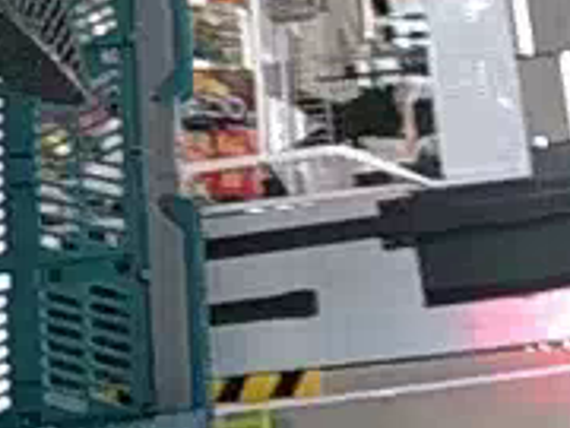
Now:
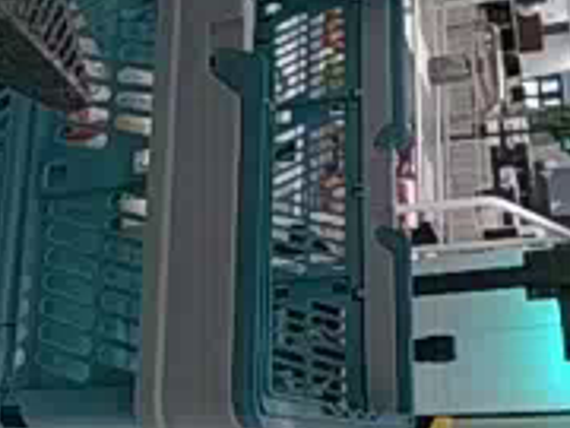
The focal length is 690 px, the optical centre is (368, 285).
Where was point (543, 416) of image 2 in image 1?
[414, 361]
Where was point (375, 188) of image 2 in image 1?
[156, 150]
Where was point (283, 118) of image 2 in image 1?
hidden
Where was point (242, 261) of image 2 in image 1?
out of view
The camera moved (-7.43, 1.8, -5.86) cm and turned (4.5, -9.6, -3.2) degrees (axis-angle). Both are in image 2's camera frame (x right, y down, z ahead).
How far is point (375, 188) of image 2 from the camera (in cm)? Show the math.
Same point in image 1: (156, 150)
Lens distortion: small
Corrected for the turn = (156, 150) rotated by (-4.5, 9.6, 3.2) degrees = (285, 201)
Parallax in x = 285 - 375 = -90 px
Pixels from centre = 285 - 368 = -83 px
Depth = (focal length · move right - pixels from centre · move ahead) / parallax = (690 · (-7.43) - (-83) · (-5.86)) / (-90) = (-5126.7 - 486.38) / (-90) = -5613.08 / (-90) = 62.4 cm
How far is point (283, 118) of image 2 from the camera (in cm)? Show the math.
Same point in image 1: hidden, so can't triangulate
Depth by eye ≈ 66.4 cm
